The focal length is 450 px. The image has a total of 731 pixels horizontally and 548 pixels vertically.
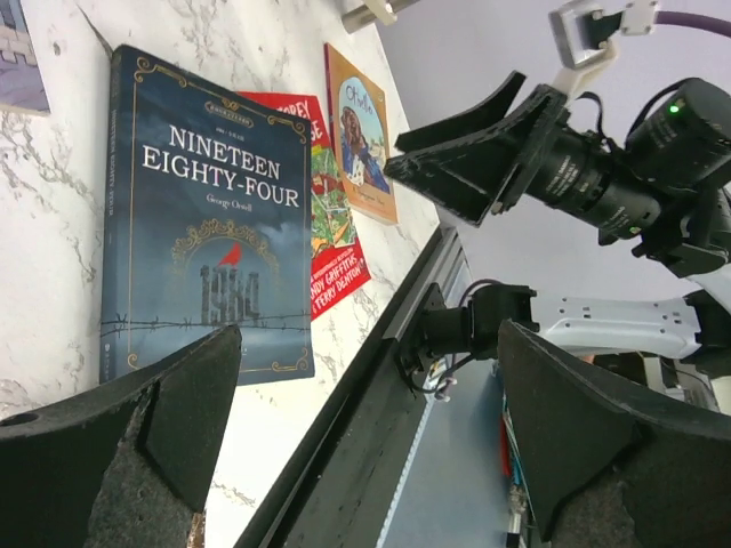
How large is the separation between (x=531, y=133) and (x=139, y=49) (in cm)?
25.1

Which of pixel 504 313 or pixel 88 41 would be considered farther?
pixel 504 313

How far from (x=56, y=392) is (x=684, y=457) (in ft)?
0.846

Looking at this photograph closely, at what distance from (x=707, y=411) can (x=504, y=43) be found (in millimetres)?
747

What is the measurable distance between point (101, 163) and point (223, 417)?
20.4 centimetres

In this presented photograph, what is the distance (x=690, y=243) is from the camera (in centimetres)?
33.5

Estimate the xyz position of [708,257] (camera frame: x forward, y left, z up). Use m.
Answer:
(0.341, -0.259, 0.014)

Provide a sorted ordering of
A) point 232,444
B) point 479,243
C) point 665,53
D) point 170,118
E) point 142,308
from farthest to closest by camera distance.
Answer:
point 479,243
point 665,53
point 232,444
point 170,118
point 142,308

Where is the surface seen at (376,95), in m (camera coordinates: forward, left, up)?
(0.615, -0.006, 0.249)

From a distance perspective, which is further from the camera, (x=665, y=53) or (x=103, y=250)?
(x=665, y=53)

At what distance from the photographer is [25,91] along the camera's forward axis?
229 mm

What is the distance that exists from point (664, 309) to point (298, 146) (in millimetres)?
460

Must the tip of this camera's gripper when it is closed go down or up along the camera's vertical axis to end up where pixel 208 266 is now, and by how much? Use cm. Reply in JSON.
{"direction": "up", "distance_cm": 2.5}

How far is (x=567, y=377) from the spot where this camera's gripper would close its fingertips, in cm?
7.0

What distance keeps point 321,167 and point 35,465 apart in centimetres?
40.3

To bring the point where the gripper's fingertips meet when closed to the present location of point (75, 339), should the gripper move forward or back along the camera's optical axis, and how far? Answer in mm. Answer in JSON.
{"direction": "forward", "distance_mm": 82}

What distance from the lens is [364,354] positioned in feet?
1.632

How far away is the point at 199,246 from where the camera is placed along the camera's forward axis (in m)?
0.285

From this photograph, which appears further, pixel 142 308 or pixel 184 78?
pixel 184 78

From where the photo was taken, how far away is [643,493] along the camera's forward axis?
0.224ft

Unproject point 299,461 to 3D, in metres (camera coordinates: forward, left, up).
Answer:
(0.372, 0.060, -0.155)

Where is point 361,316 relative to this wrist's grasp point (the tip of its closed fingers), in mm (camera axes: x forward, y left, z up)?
(350, 10, -27)

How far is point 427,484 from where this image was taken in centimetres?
56.2

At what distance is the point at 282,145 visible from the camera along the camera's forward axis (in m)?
0.352

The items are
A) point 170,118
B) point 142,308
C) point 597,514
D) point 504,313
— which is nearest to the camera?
point 597,514

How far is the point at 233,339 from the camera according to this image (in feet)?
0.463

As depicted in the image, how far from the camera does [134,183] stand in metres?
0.258
